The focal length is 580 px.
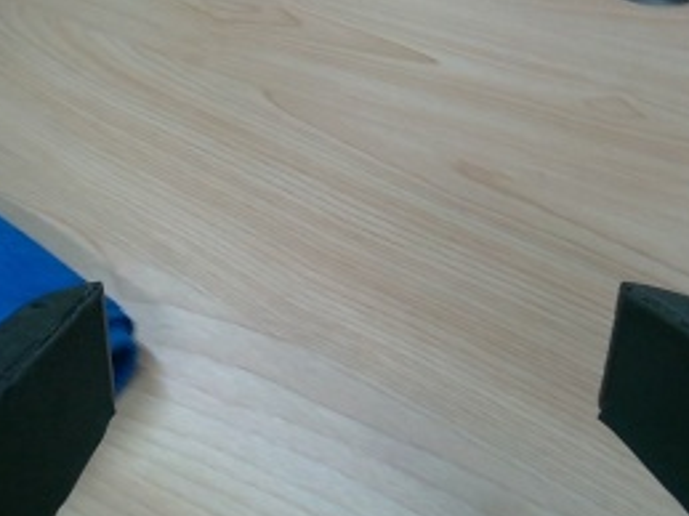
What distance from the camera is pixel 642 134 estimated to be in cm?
22.3

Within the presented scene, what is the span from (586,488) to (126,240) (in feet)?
0.541

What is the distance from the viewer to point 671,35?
0.257m

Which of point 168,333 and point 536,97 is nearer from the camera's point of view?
point 168,333

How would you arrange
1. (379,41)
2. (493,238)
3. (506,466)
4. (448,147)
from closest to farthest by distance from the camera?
(506,466), (493,238), (448,147), (379,41)

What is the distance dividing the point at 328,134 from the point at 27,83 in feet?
0.498

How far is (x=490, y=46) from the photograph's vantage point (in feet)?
0.856

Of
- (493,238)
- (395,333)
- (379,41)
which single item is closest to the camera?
(395,333)

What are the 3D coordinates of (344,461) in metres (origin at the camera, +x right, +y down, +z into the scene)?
(0.000, 0.055, 0.156)

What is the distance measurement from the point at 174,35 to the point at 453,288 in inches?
7.62

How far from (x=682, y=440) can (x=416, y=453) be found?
0.280 ft

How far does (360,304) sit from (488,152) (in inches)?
3.22

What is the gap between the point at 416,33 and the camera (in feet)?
0.886

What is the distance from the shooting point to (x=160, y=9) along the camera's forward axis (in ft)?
0.976

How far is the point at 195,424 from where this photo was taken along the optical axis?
6.45 inches

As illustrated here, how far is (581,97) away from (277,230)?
134 millimetres

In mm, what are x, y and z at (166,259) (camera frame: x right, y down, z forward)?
(-63, 1, 200)

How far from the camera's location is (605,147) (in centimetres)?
22.0

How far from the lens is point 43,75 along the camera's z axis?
270mm

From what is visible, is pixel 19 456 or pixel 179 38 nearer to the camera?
pixel 19 456

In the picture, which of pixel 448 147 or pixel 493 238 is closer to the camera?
pixel 493 238

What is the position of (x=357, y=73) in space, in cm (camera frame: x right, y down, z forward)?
(0.5, -8.1, 25.5)

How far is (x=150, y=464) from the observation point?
0.517 ft
